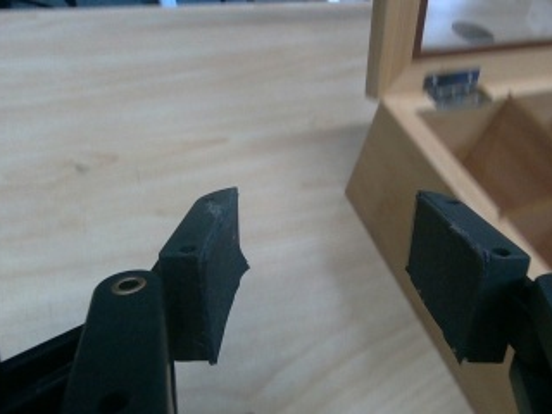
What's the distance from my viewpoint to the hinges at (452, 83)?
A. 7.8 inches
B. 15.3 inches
A
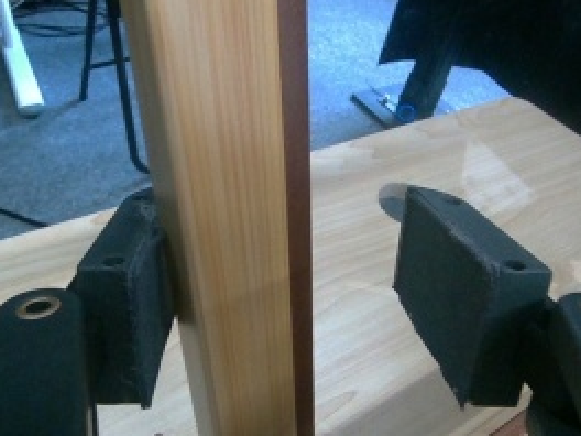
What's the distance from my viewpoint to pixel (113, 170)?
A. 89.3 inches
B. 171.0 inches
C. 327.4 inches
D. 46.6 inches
D
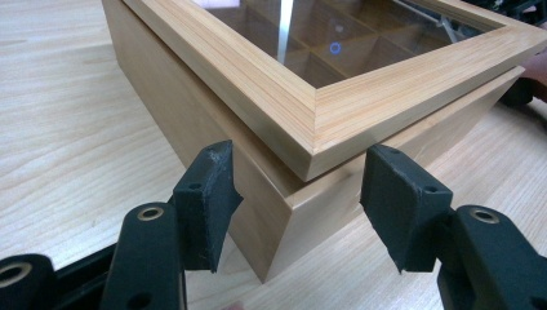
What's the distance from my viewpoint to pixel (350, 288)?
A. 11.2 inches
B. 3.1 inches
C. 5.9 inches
C
